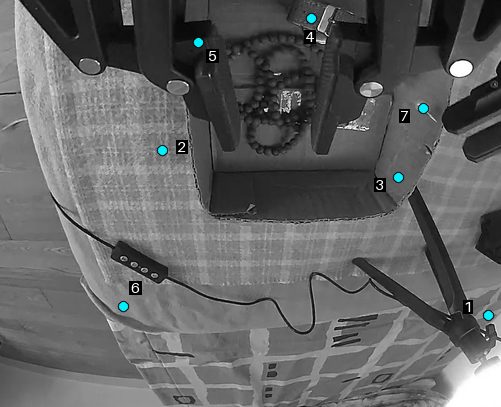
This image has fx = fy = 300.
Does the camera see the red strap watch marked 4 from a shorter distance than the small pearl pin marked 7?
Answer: yes
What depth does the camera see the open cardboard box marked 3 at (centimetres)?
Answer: 23.5 cm
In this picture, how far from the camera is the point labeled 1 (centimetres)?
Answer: 60.2 cm
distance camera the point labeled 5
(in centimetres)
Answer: 6.9 cm
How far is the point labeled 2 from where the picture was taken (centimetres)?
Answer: 25.2 cm
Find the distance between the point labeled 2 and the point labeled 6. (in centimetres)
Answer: 25.6 cm
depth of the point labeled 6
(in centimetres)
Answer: 38.6 cm
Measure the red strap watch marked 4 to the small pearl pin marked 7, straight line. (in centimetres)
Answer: 11.4 cm
